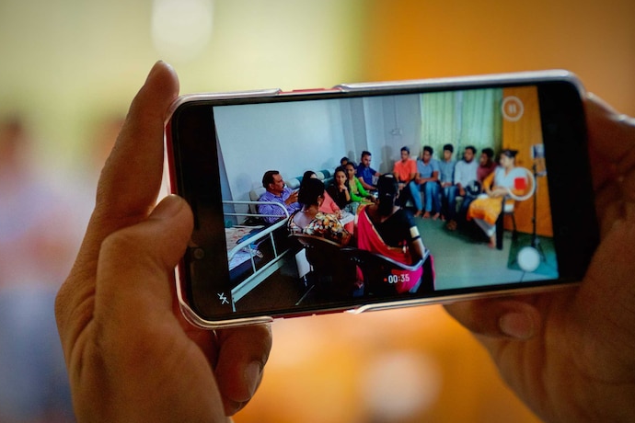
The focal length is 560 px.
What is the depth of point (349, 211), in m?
0.196
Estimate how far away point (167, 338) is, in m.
0.161
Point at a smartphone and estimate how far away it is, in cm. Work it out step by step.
Location: (398, 214)
Edges: (196, 214), (590, 174)
Size in pixels = √((590 - 196)² + (214 - 174)²) = 396 px
Actual size ≈ 14.0 cm
Depth = focal length × actual size / size in pixels = 560 × 14.0 / 396 = 19.8 cm
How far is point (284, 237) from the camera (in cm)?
19.3
